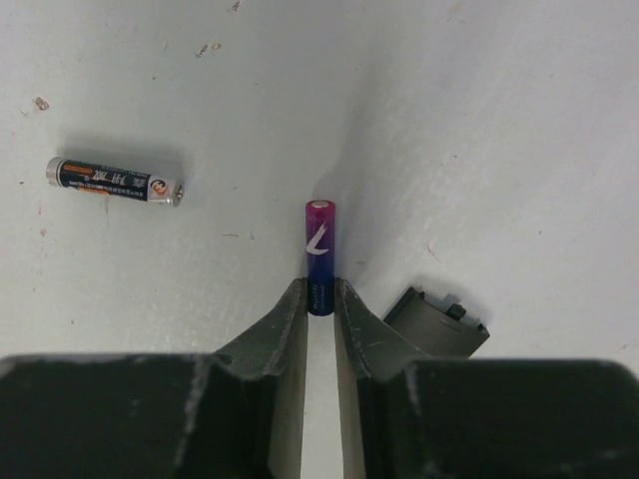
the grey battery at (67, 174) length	4.4 cm.
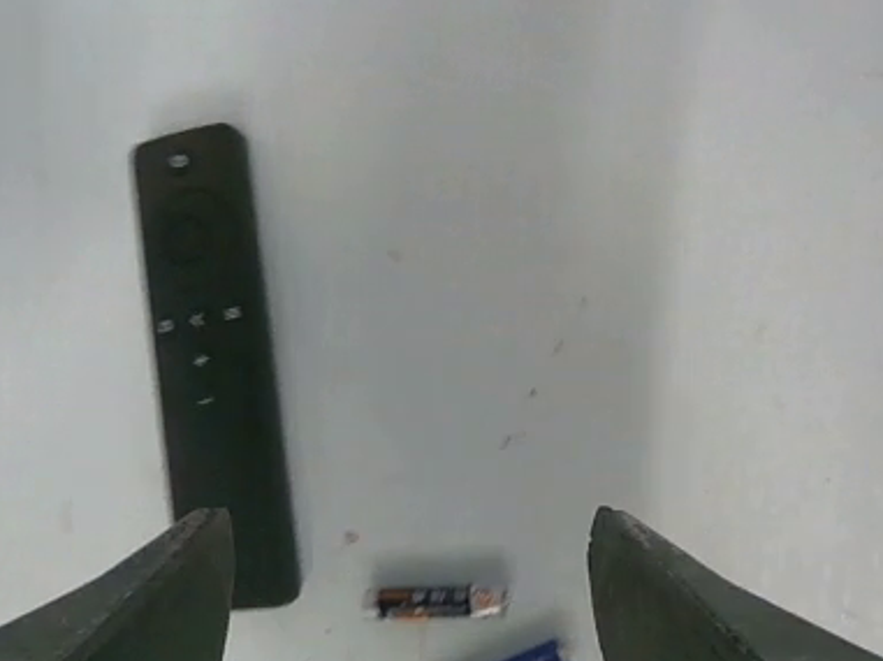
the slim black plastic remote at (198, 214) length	15.1 cm.
